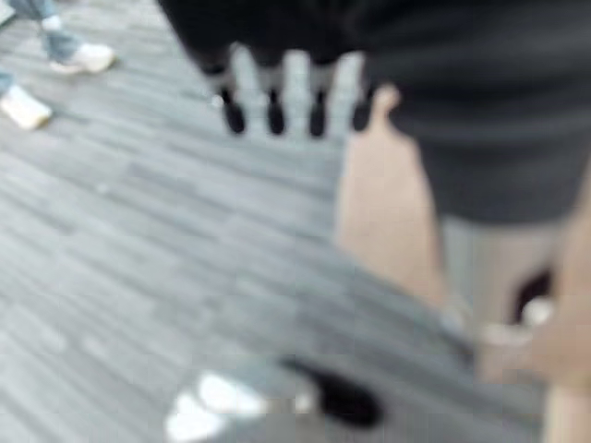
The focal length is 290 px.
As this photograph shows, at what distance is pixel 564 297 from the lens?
0.287 metres

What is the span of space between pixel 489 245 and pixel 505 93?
0.195 feet

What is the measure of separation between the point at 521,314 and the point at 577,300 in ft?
0.728

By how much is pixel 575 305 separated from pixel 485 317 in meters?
0.236

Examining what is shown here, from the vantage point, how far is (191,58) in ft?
0.316

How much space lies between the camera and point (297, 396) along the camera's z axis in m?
0.431

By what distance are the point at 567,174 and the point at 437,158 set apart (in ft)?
0.122

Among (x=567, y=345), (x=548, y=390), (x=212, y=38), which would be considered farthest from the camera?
(x=548, y=390)

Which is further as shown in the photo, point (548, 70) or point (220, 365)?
point (220, 365)

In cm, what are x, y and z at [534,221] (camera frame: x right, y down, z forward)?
(8.1, -0.6, 10.0)

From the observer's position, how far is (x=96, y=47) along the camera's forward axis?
95.7 centimetres

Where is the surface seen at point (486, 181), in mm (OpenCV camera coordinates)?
(59, -18, 92)

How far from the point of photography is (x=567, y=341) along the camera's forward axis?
1.095ft

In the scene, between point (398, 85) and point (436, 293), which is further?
point (436, 293)

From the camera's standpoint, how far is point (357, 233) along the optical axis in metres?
0.443

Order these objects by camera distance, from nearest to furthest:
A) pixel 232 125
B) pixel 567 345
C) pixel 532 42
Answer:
pixel 532 42
pixel 232 125
pixel 567 345

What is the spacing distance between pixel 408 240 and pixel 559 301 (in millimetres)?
161

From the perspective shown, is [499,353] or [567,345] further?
[567,345]

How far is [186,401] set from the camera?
483 mm

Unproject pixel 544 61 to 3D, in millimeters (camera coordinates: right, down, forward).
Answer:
(56, -41, 66)

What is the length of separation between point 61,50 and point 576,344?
58.09 inches

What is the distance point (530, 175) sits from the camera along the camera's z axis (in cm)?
8.7

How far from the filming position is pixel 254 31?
8.2 cm
